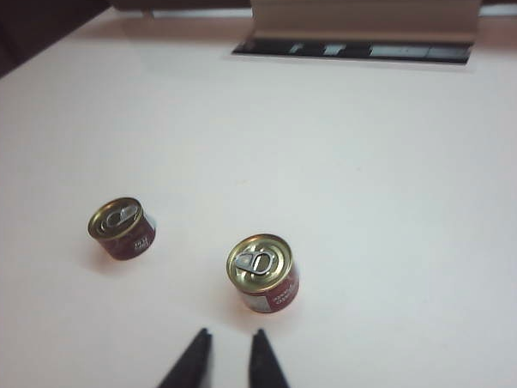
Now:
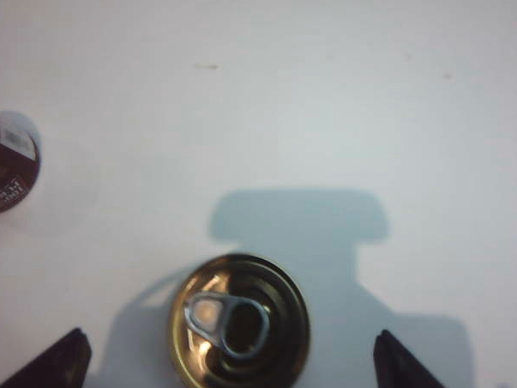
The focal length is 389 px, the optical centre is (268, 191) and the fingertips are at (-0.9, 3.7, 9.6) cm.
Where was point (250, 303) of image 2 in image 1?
[265, 253]
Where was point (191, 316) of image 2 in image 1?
[237, 262]
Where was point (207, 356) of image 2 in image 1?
[245, 276]
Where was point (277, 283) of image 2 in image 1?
[278, 246]
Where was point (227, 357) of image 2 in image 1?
[254, 275]
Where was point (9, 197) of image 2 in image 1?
[142, 245]
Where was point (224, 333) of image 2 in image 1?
[252, 265]
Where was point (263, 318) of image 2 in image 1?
[270, 257]
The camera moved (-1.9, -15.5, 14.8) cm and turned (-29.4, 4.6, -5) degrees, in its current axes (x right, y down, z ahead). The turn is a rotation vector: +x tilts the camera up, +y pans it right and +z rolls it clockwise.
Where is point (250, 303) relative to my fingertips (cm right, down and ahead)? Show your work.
In image 1: (265, 253)
Lens distortion: small
Corrected for the turn = (265, 253) rotated by (29.4, -4.6, 5) degrees = (236, 45)
Shift in y = 45 - 303 = -258 px
Pixels from centre = 45 - 191 = -146 px
Depth = (focal length × move down - pixels from centre × move ahead) / shift = (389 × (-15.5) - (-146) × 14.8) / (-258) = (-6029.5 - (-2160.8)) / (-258) = -3868.7 / (-258) = 15.0 cm
Right of the camera = (x - centre x) × depth / focal length = (250 - 268) × 15.0 / 389 = -0.7 cm
Down from the camera = (y - centre y) × depth / focal length = (303 - 191) × 15.0 / 389 = 4.3 cm
Offset = (right, down, depth) - fingertips = (-0.7, 4.3, 15.0) - (-0.9, 3.7, 9.6) = (0.2, 0.6, 5.4) cm
Would closing now pinch that exact spot? no
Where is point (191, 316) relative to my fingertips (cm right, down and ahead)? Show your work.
In image 1: (237, 262)
Lens distortion: small
Corrected for the turn = (237, 262) rotated by (29.4, -4.6, 5) degrees = (205, 52)
Shift in y = 52 - 316 = -264 px
Pixels from centre = 52 - 191 = -139 px
Depth = (focal length × move down - pixels from centre × move ahead) / shift = (389 × (-15.5) - (-139) × 14.8) / (-264) = (-6029.5 - (-2057.2)) / (-264) = -3972.3 / (-264) = 15.0 cm
Right of the camera = (x - centre x) × depth / focal length = (191 - 268) × 15.0 / 389 = -3.0 cm
Down from the camera = (y - centre y) × depth / focal length = (316 - 191) × 15.0 / 389 = 4.8 cm
Offset = (right, down, depth) - fingertips = (-3.0, 4.8, 15.0) - (-0.9, 3.7, 9.6) = (-2.1, 1.1, 5.4) cm
Would closing now pinch that exact spot? no
